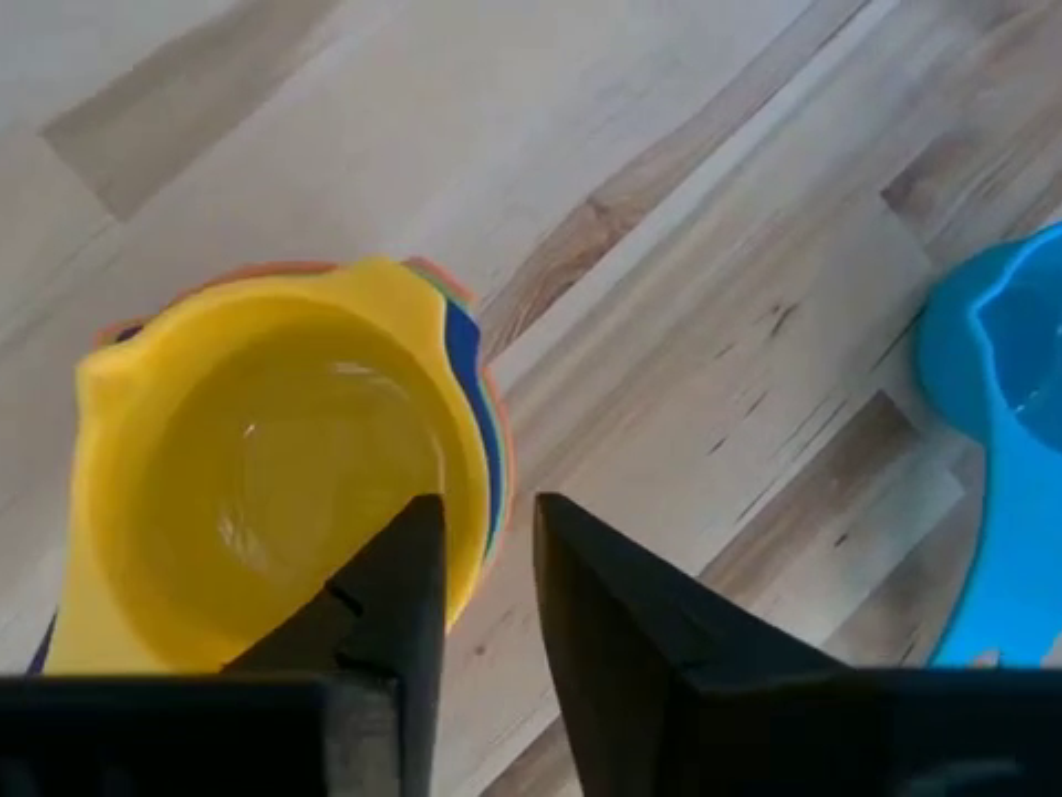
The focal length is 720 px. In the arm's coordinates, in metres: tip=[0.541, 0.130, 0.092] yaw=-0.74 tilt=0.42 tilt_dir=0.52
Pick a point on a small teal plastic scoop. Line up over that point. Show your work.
Small teal plastic scoop: at (1023, 319)
Going straight down, the gripper lands at: (465, 505)
Error right in the picture ~ 0.181 m
Error up in the picture ~ 0.048 m
Picture right, in the arm's axes = (cos(yaw), sin(yaw)) = (cos(-0.74), sin(-0.74)) = (0.738, -0.674)
Picture up, in the arm's axes = (-sin(yaw), cos(yaw)) = (0.674, 0.738)
Move = error right * picture right + error up * picture up = 0.181 * (0.738, -0.674) + 0.048 * (0.674, 0.738) = (0.166, -0.087) m
Target = tip + move = (0.541, 0.130) + (0.166, -0.087) = (0.707, 0.043) m
Distance to move = sqrt(0.166**2 + (-0.087)**2) = 0.187 m
Lined up before the move (within 0.02 m)? 0.187 >= 0.02, so no
